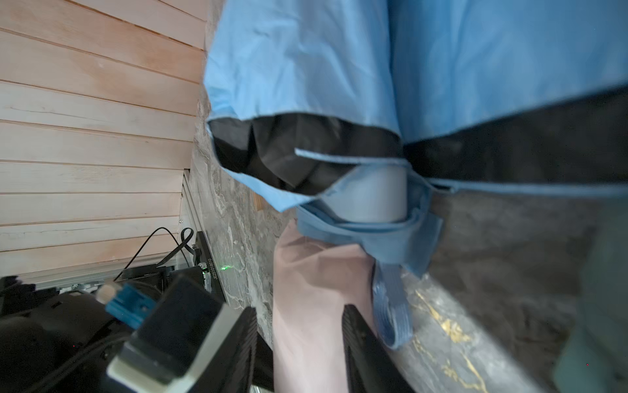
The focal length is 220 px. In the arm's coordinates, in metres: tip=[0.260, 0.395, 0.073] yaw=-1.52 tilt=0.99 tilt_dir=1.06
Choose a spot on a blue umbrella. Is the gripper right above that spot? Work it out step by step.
Blue umbrella: pixel (306, 68)
Spot straight below the gripper: (332, 307)
Gap right in the image ≈ 0.022 m (measured parallel to the ground, though from here the point appears left of the landing spot)
Gap up in the image ≈ 0.087 m
Image right, in the arm's axes = (cos(yaw), sin(yaw)) = (cos(-1.52), sin(-1.52)) = (0.051, -0.999)
Image up, in the arm's axes = (-sin(yaw), cos(yaw)) = (0.999, 0.051)
Move = gap right * image right + gap up * image up = 0.022 * (0.051, -0.999) + 0.087 * (0.999, 0.051) = (0.088, -0.018) m
Goal = tip + move = (0.260, 0.395) + (0.088, -0.018) = (0.348, 0.377) m
Length of the move = sqrt(0.088^2 + (-0.018)^2) = 0.090 m
Lined up (within 0.02 m)? 0.090 >= 0.02, so no
